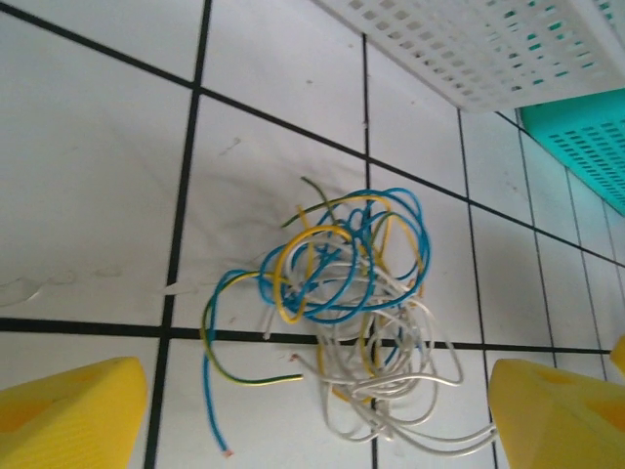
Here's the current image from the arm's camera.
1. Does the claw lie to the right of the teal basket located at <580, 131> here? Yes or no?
no
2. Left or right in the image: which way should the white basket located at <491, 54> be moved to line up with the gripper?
left
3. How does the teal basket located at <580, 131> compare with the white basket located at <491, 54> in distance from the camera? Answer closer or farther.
farther
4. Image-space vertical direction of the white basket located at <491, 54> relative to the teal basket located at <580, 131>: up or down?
up
